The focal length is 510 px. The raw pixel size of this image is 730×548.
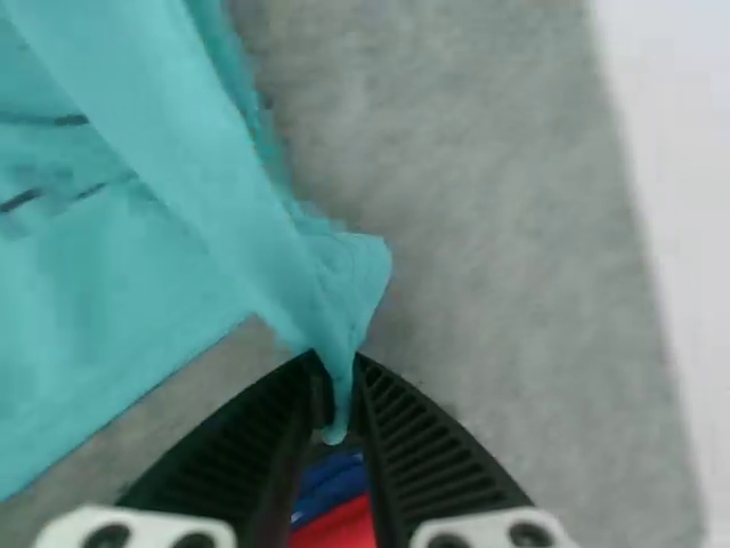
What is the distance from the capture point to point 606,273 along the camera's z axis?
0.345 metres

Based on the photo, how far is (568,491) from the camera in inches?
14.00

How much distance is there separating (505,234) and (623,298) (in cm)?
13.3

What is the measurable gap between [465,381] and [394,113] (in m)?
0.147

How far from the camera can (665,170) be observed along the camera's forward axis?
0.337m

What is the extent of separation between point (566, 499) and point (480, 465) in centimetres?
31.4

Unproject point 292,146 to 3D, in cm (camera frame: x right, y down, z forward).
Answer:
(-3.3, -5.1, 20.5)

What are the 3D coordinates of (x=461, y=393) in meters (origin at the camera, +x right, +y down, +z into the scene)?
(0.047, 0.065, 0.282)

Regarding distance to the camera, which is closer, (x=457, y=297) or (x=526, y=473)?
(x=457, y=297)

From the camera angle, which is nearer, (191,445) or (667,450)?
(191,445)

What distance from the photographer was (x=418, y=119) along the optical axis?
0.781 ft

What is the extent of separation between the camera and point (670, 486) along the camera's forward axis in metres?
0.446

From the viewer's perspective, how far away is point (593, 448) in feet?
1.198

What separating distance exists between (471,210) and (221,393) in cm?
15.0

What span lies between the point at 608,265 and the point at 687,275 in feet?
0.219

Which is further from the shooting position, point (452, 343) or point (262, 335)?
point (452, 343)

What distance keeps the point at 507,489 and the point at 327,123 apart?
0.167 meters

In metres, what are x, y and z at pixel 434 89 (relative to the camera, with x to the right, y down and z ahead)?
(0.027, -0.087, 0.241)

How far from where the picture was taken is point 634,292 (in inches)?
14.51

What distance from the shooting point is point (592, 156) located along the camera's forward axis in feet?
1.048

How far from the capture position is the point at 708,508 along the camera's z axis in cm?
48.2

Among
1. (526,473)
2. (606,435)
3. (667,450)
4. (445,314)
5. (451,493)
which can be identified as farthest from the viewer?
(667,450)

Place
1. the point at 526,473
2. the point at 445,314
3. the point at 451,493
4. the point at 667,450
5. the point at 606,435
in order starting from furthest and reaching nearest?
the point at 667,450
the point at 606,435
the point at 526,473
the point at 445,314
the point at 451,493
